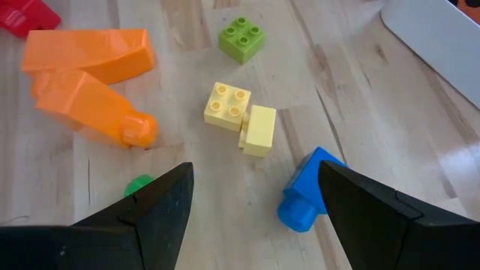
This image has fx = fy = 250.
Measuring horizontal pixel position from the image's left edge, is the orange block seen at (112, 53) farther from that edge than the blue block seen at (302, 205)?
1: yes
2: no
2
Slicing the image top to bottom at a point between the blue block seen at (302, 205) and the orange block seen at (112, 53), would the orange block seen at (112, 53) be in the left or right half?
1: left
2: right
1
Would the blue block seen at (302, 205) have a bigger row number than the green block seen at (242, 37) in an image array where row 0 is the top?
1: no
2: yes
2
